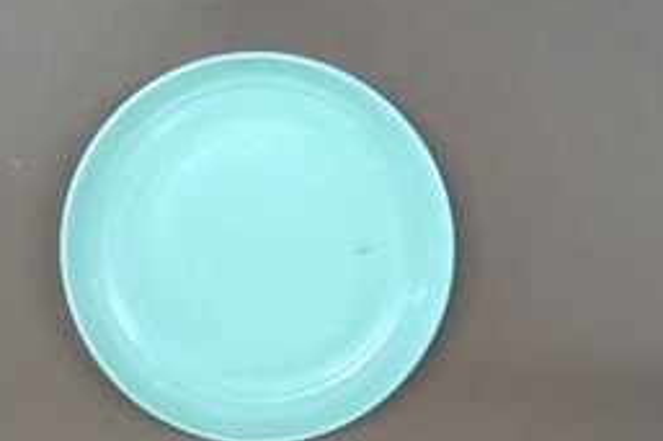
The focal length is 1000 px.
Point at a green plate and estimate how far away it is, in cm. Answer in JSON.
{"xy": [256, 248], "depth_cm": 52.4}
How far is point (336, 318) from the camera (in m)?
0.531
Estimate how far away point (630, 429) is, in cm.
54.4
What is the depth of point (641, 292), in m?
0.528
